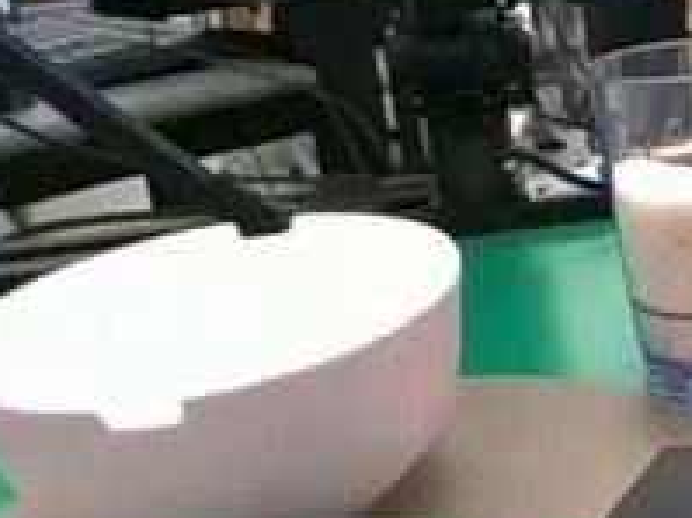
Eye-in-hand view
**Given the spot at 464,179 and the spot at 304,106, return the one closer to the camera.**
The spot at 464,179.

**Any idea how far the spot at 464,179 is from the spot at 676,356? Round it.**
Roughly 31 cm.

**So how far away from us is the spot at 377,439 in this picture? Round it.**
Roughly 39 cm.

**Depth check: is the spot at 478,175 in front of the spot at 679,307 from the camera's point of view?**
No.

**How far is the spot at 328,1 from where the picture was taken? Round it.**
Roughly 115 cm.

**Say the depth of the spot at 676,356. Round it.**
Roughly 47 cm.

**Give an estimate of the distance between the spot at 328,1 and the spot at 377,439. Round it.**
Roughly 83 cm.

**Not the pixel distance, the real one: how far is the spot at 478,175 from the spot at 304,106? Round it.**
Roughly 41 cm.

